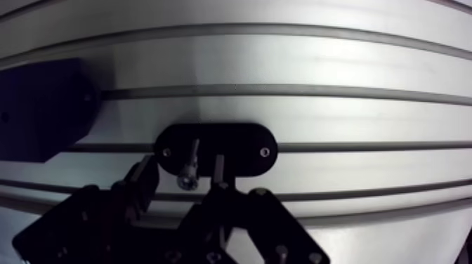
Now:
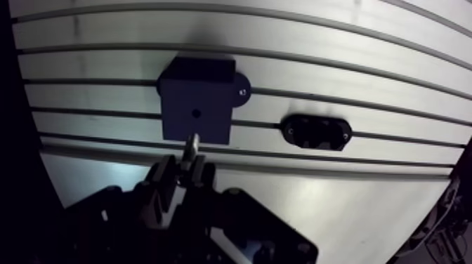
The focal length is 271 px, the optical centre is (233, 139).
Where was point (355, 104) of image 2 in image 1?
[273, 94]
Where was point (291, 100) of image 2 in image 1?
[158, 101]
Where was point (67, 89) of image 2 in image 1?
out of view
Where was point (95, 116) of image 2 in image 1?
out of view
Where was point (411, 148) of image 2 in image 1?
[404, 161]
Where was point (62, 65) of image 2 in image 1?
out of view
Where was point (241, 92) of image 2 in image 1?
[84, 97]
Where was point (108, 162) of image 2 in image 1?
out of view
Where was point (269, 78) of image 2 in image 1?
[121, 73]
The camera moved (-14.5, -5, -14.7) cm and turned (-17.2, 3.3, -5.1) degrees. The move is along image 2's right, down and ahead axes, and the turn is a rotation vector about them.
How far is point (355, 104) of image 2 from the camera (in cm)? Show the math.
In image 1: (273, 94)
Lens distortion: too large to triangulate
Depth by eye ≈ 34.8 cm
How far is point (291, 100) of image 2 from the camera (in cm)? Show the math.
In image 1: (158, 101)
Lens distortion: small
With the camera's turn undone = (158, 101) rotated by (17.2, -3.3, 5.1) degrees = (140, 2)
Shift in x = 140 - 291 = -151 px
Pixels from centre = 140 - 233 = -93 px
Depth = (focal length × move right - pixels from centre × move ahead) / shift = (271 × (-14.5) - (-93) × (-14.7)) / (-151) = (-3929.5 - 1367.1) / (-151) = -5296.6 / (-151) = 35.1 cm
